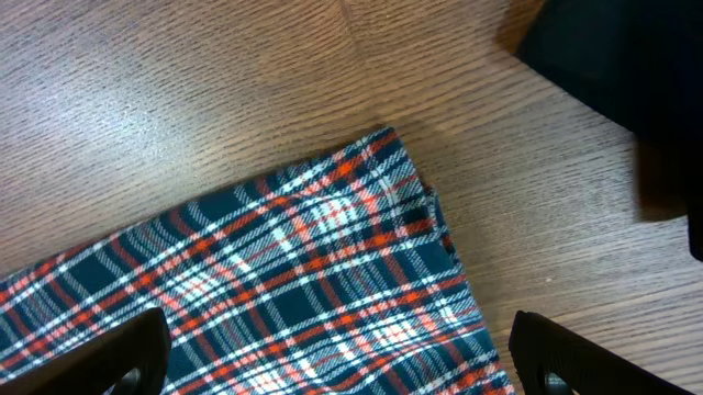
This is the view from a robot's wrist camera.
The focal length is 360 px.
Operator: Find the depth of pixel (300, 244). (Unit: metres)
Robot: ~0.181 m
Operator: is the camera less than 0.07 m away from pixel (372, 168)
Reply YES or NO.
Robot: NO
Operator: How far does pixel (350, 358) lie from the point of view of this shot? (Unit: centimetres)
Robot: ~19.8 cm
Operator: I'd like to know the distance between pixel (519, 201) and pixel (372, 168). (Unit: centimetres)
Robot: ~7.8 cm
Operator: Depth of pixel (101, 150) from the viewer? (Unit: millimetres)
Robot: ~181 mm
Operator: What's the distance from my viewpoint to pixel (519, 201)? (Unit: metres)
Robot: ~0.174 m
